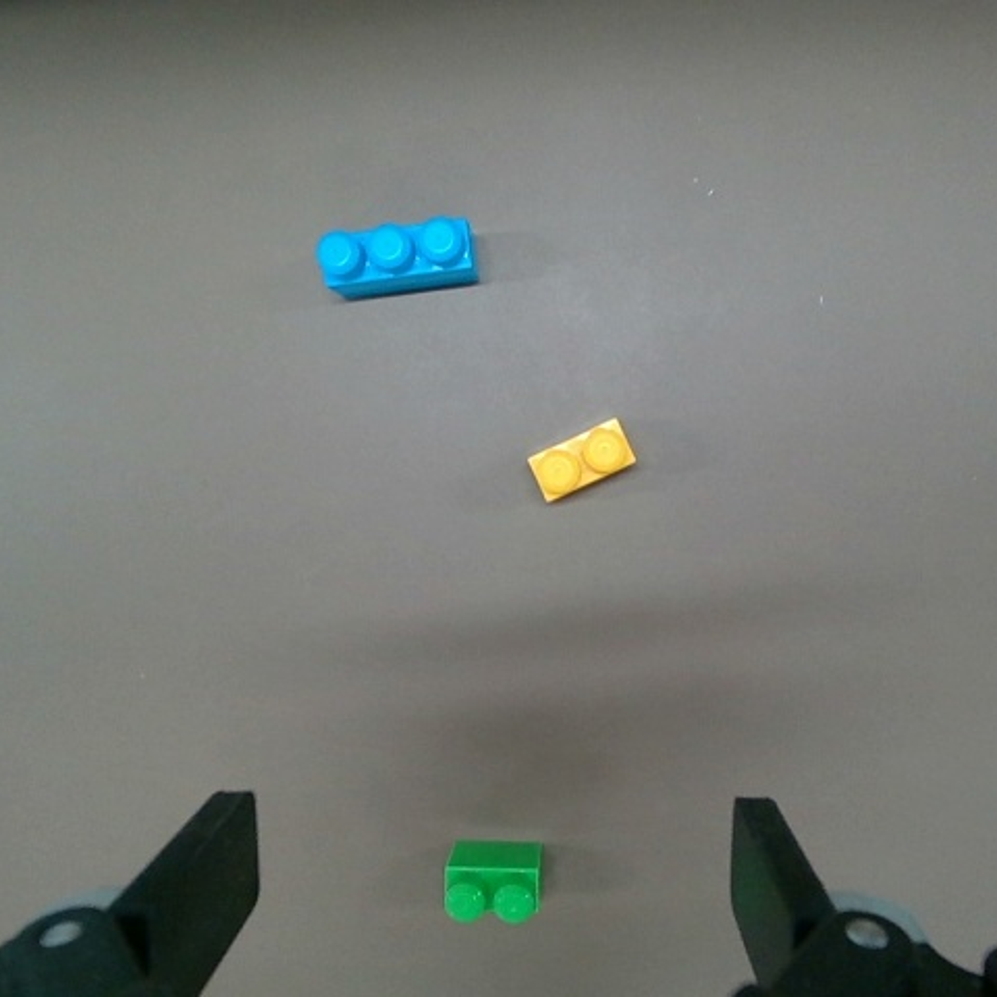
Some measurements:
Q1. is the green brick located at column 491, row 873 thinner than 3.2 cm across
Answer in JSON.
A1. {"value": false}

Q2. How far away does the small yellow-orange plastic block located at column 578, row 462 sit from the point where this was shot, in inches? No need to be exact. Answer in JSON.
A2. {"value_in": 20}

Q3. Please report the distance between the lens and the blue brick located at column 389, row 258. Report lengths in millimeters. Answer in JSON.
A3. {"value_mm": 492}

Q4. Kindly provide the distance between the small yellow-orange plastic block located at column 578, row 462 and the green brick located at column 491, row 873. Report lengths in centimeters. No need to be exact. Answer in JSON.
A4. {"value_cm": 28}

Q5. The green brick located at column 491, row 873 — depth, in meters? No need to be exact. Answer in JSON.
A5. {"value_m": 0.53}

